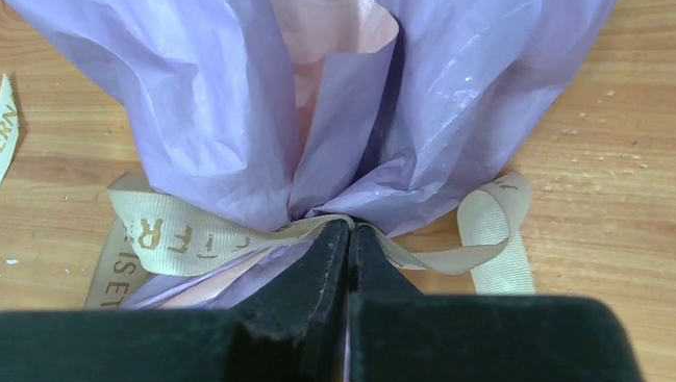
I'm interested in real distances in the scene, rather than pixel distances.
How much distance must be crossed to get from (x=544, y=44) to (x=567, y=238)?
0.276ft

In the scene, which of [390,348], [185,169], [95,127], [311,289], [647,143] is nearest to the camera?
[390,348]

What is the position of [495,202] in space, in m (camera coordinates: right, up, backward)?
(0.059, -0.004, -0.164)

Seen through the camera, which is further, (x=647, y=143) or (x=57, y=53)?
(x=57, y=53)

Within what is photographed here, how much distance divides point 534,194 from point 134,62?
15.4cm

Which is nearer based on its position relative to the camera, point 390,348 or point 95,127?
point 390,348

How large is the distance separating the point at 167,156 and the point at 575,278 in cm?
16.2

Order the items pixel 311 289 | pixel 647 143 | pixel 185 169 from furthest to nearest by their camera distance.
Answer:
pixel 647 143
pixel 185 169
pixel 311 289

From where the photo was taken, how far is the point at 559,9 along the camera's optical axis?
13.0cm

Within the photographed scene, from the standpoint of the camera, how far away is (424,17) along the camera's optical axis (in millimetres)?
140

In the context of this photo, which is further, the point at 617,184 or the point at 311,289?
the point at 617,184

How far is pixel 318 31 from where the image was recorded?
14.2 centimetres

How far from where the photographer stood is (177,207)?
0.14 metres

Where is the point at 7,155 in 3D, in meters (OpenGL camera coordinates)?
(-0.184, 0.020, -0.260)

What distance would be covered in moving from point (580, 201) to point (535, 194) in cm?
1.8

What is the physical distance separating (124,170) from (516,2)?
203 mm

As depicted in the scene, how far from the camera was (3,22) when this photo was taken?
0.831 feet

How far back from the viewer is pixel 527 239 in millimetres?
183

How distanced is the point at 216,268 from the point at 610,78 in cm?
16.5

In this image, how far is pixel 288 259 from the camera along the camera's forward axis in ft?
0.48

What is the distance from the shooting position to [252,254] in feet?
0.51

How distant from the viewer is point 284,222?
0.15 meters

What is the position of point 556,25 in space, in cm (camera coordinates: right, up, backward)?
(6.8, 5.1, -13.2)
